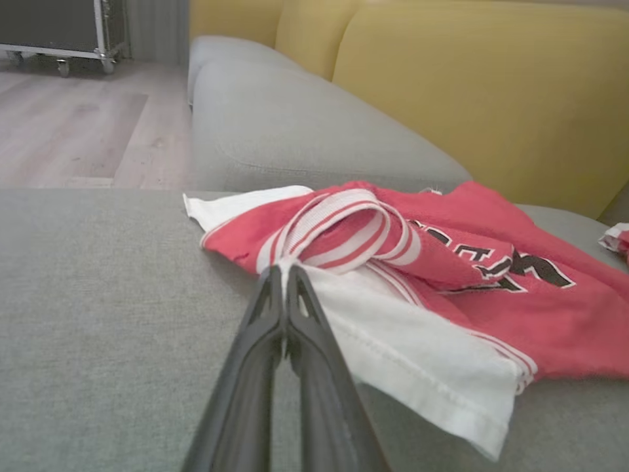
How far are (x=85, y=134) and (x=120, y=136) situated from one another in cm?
14.1

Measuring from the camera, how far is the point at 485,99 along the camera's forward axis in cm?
75.4

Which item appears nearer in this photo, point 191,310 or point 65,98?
point 191,310

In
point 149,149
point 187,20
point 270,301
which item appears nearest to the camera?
point 270,301

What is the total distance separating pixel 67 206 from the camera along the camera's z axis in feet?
0.824

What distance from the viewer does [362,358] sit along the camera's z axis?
0.358 ft

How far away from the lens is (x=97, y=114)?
4.855 ft

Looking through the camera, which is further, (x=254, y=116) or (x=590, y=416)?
(x=254, y=116)

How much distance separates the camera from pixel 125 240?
0.222 meters

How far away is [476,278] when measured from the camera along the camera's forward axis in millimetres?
207

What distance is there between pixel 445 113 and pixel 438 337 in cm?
86.1

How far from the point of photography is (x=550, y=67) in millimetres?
633

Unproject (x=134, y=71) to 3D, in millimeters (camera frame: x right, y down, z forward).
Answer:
(-1384, -1272, 2362)

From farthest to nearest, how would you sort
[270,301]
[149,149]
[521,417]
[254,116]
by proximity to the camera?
1. [149,149]
2. [254,116]
3. [521,417]
4. [270,301]

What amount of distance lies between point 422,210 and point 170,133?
1.426 meters

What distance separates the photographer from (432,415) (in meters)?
0.114

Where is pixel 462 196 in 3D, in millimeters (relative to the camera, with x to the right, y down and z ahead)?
(193, -51, 444)

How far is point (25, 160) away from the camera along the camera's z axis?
988 millimetres

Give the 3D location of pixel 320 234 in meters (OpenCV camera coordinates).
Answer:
(0.002, -0.001, 0.166)

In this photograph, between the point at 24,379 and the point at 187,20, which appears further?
the point at 187,20

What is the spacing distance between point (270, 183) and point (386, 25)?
95.1 centimetres

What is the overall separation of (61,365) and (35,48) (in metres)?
2.565

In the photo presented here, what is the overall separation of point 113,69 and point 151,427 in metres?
2.740
